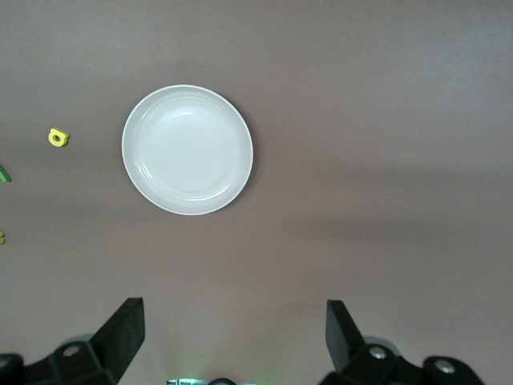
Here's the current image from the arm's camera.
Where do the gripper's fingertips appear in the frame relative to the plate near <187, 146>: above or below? below
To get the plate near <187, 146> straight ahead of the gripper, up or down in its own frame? up
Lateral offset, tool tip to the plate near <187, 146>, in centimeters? 9.6 centimeters left
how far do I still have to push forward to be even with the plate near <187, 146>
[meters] 0.335 meters
